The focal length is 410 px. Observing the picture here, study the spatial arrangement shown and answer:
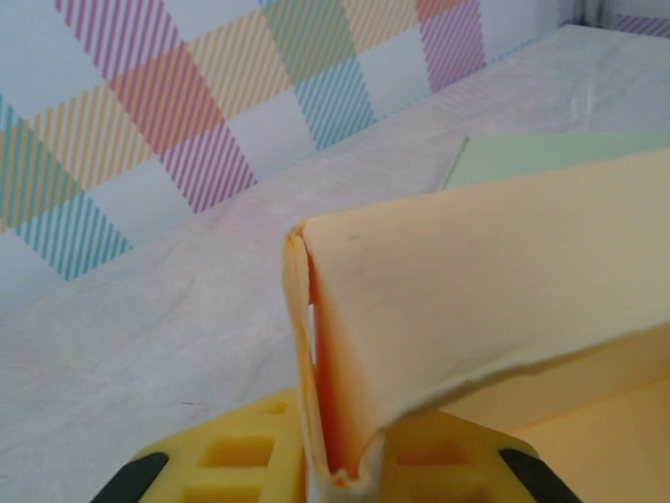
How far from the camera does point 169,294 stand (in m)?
0.401

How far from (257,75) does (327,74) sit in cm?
8.5

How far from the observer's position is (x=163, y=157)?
465 mm

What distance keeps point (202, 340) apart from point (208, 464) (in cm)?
29.6

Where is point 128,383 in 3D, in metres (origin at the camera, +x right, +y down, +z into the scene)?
(-0.169, 0.108, 0.332)

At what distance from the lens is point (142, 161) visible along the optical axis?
0.459 metres

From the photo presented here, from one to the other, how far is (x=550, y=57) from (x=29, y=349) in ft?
2.197

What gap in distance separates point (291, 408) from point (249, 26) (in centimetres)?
45.1

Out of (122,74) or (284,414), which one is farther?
(122,74)

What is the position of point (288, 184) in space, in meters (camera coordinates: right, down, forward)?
(-0.054, -0.078, 0.481)

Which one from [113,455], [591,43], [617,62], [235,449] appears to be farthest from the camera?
[591,43]

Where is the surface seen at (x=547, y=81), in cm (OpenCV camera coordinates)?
(24.0, -19.2, 46.6)

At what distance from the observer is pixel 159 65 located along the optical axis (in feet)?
1.373

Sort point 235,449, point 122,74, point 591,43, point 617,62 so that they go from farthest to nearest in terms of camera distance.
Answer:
point 591,43 → point 617,62 → point 122,74 → point 235,449

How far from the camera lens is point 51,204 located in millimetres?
444

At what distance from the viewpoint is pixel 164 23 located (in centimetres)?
40.2

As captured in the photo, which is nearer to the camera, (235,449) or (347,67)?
(235,449)

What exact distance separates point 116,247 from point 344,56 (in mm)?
358

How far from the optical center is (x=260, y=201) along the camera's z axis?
473 millimetres

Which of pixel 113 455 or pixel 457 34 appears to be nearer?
pixel 113 455

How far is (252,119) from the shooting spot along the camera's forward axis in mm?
482

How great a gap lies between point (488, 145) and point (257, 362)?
25.3 cm

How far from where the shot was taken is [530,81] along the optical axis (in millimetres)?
478
